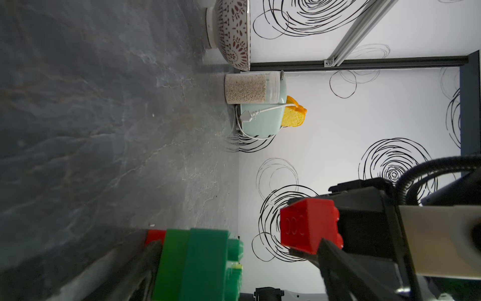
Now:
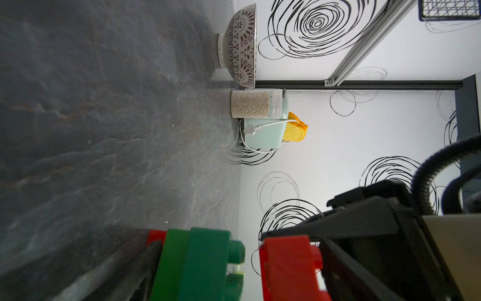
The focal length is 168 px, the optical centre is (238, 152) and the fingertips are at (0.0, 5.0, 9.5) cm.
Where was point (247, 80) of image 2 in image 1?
[240, 60]
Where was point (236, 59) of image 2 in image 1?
[228, 36]
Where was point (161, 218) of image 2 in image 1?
[145, 222]
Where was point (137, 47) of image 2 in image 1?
[91, 15]
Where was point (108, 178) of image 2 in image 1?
[60, 187]
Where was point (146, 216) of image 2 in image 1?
[124, 223]
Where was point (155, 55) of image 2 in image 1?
[121, 27]
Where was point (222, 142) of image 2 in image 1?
[216, 131]
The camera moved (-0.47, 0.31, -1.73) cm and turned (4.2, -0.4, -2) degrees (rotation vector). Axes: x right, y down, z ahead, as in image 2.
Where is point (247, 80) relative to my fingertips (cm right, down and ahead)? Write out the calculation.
In image 1: (240, 60)
Lens distortion: small
Corrected for the turn = (240, 60) rotated by (-4.2, 0.4, 2) degrees = (244, 76)
Disparity in y = 76 - 80 = -4 px, too small to triangulate
Depth: about 26.7 cm
Right of the camera: about 1.3 cm
Down from the camera: about -10.7 cm
Offset = (right, down, depth) - fingertips = (1.3, -10.7, 26.7) - (0.0, 5.0, 9.5) = (1.3, -15.7, 17.2) cm
Would closing now pinch that exact spot? no
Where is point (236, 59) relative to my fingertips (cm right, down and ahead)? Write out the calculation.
In image 1: (228, 36)
Lens distortion: small
Corrected for the turn = (228, 36) rotated by (-4.2, 0.4, 2) degrees = (233, 53)
Disparity in y = 53 - 59 = -6 px, too small to triangulate
Depth: about 24.8 cm
Right of the camera: about -0.3 cm
Down from the camera: about -12.8 cm
Offset = (right, down, depth) - fingertips = (-0.3, -12.8, 24.8) - (0.0, 5.0, 9.5) = (-0.3, -17.8, 15.3) cm
Would closing now pinch that exact spot? no
